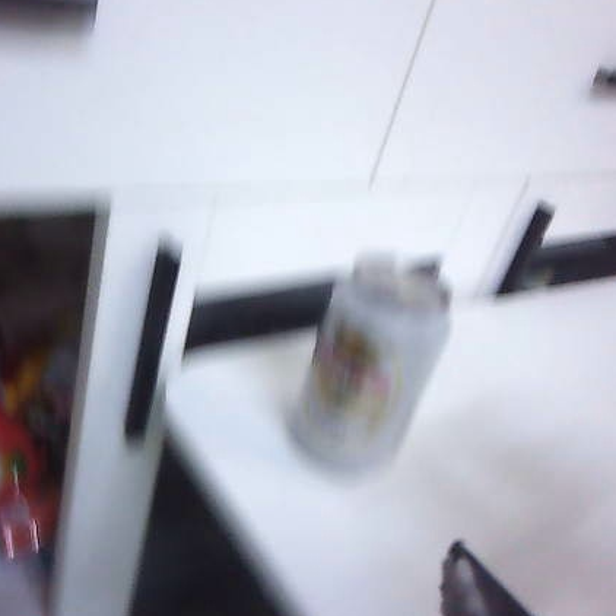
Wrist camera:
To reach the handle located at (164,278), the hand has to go left.
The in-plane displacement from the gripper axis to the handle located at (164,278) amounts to 3.8 cm left and 10.6 cm down.
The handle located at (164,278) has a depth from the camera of 39.2 cm.
